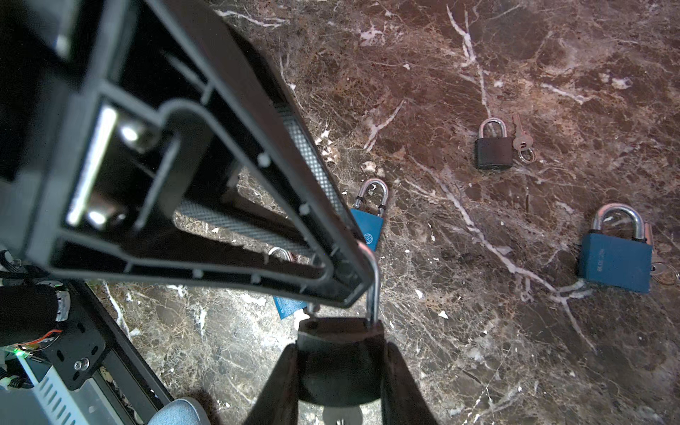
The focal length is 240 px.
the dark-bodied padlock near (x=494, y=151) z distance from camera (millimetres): 237
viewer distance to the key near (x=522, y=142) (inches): 9
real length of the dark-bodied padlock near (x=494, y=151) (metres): 0.05
